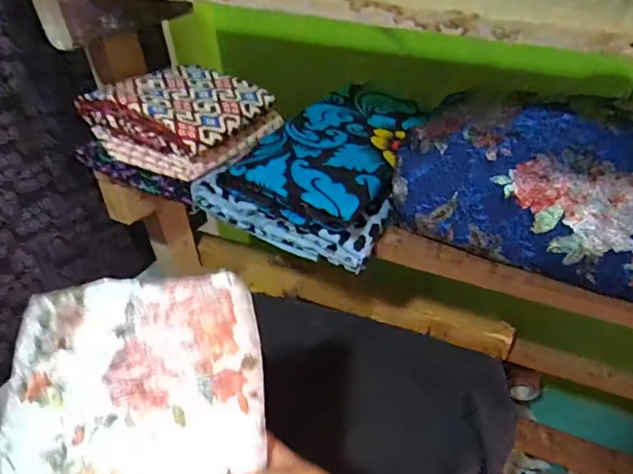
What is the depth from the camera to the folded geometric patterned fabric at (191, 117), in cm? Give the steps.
Edge pixels: (105, 149), (267, 91)
True span across the view ≈ 21.3 cm
Span in pixels = √((267 - 105)² + (149 - 91)²) = 172 px
Focal length ≈ 480 px
Depth = focal length · true span / span in pixels = 480 · 21.3 / 172 = 59.4 cm
